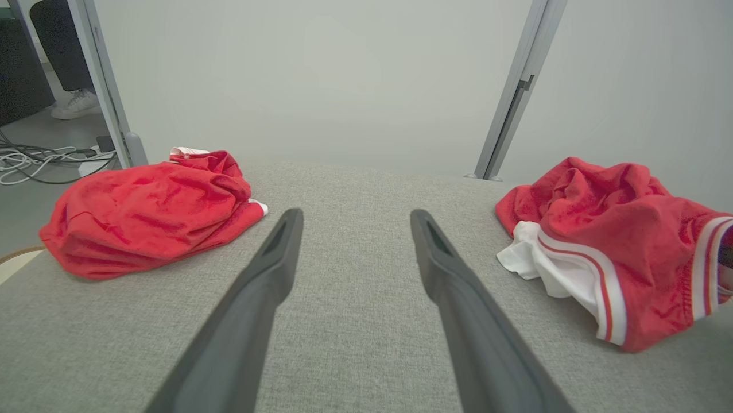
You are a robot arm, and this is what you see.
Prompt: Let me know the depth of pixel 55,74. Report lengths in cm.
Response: ~134.8 cm

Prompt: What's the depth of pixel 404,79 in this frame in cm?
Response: ~64.8 cm

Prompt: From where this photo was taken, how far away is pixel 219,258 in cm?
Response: ~25.9 cm

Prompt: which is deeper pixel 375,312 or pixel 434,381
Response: pixel 375,312

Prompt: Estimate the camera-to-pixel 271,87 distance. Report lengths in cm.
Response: ~68.0 cm

